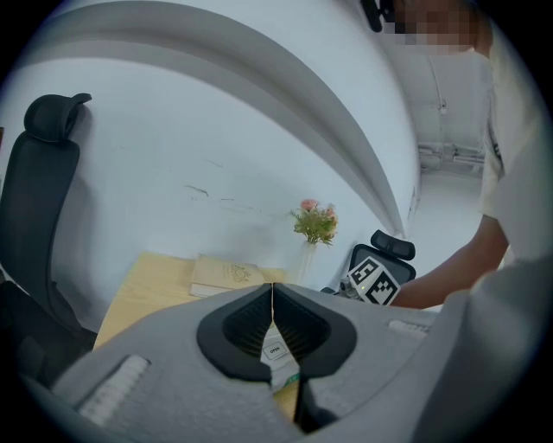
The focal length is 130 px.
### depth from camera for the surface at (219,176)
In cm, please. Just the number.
40.4

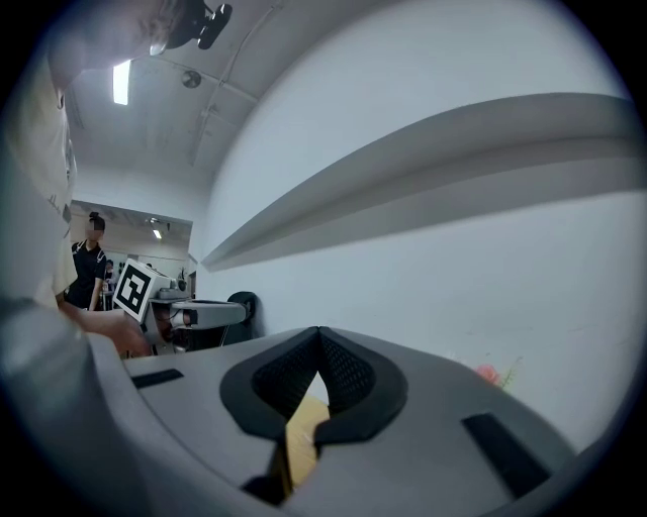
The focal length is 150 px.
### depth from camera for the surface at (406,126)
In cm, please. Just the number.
21.6

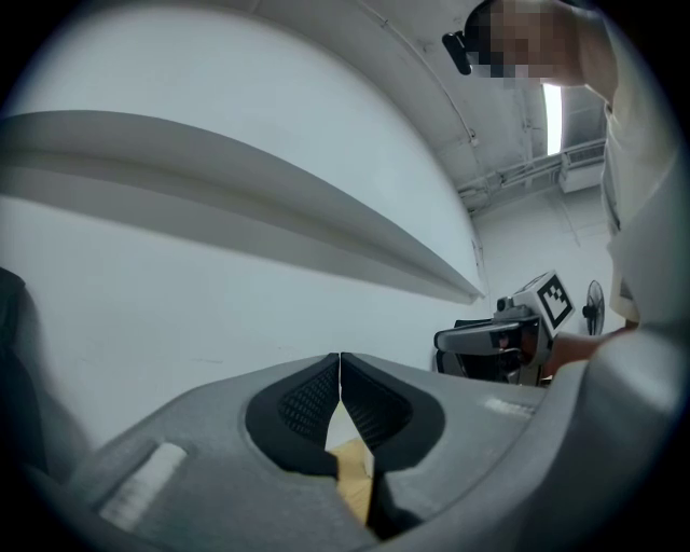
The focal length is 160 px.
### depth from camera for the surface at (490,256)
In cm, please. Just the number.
233.1

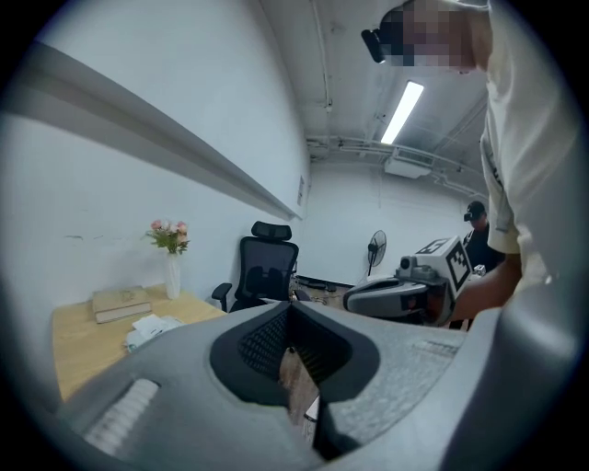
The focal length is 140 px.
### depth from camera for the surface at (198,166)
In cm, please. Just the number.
69.2

